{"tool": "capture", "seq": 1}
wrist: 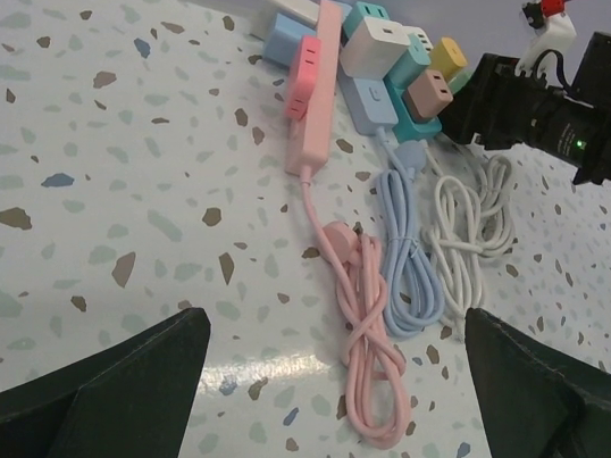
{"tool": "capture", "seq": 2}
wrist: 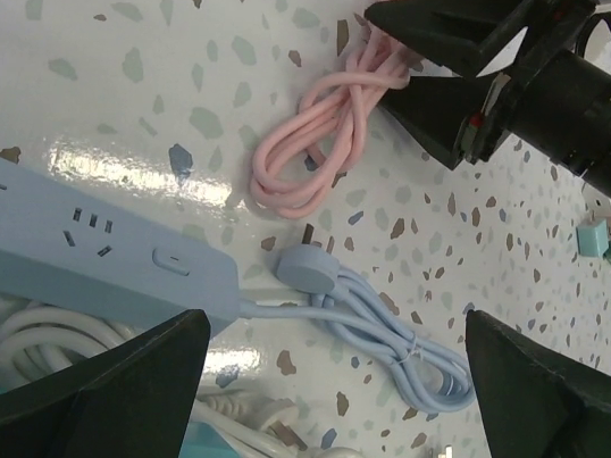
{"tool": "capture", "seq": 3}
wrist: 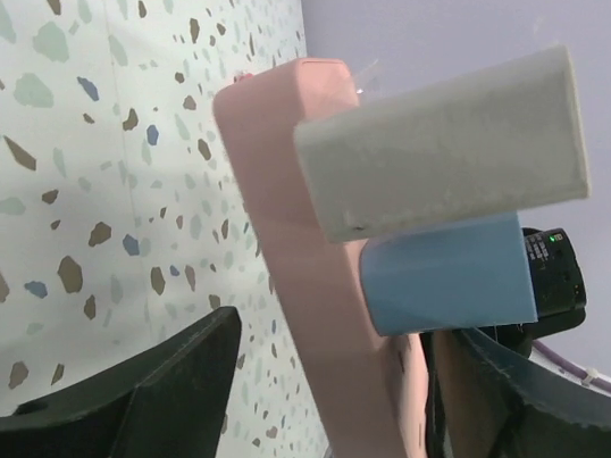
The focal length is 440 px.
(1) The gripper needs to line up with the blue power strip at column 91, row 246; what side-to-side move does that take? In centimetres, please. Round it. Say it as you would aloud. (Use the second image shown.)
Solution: Ten centimetres to the left
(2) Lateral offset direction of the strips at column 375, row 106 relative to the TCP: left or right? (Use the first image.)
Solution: Right
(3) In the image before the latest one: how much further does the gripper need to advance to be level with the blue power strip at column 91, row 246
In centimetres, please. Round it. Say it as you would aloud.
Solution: Four centimetres
